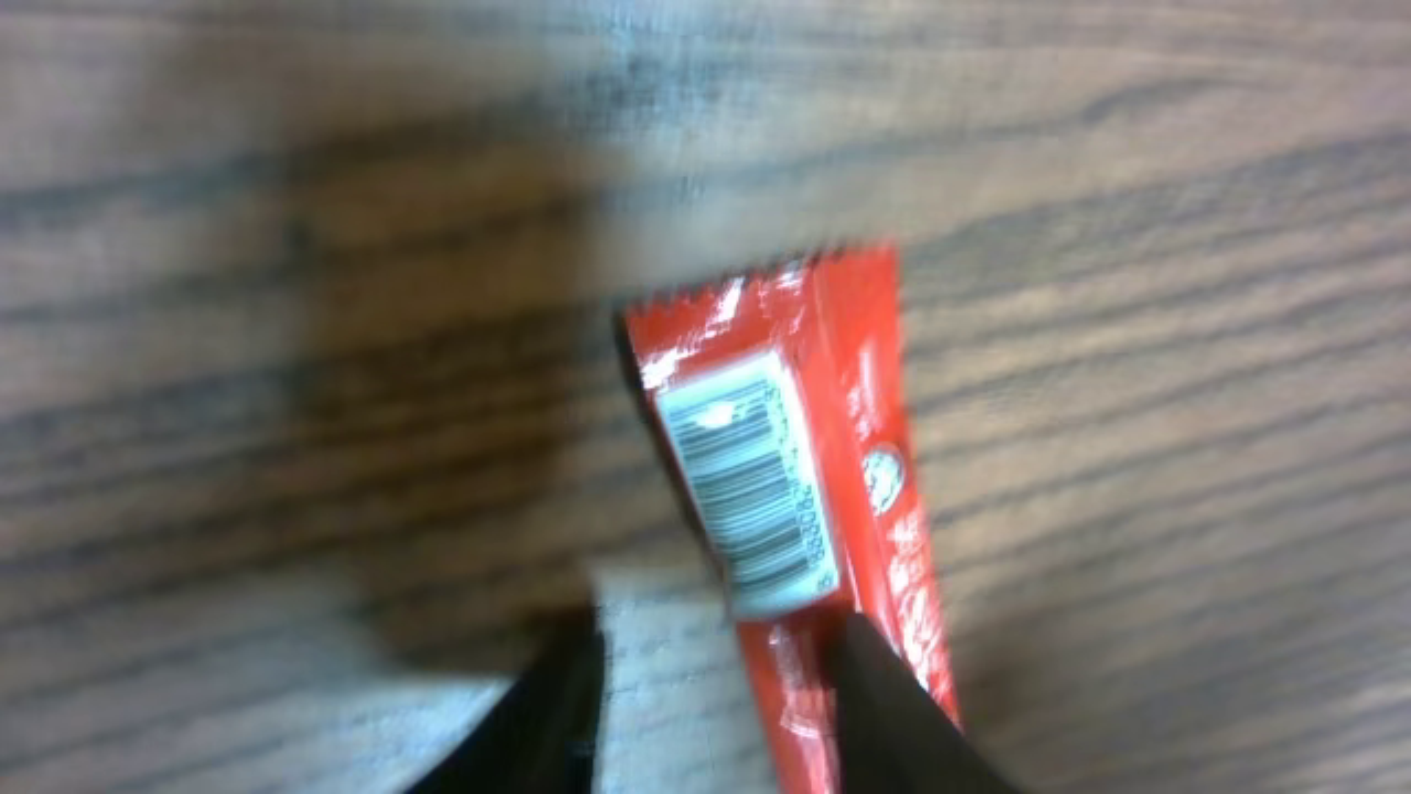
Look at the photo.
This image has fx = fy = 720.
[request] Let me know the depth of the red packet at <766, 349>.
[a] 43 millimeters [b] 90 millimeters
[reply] [b]
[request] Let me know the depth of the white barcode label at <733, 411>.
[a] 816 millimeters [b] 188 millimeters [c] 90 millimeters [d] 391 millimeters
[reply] [c]
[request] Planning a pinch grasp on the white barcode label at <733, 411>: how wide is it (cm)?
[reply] 1.6 centimeters
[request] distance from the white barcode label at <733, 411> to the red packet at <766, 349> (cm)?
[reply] 0.9 centimeters
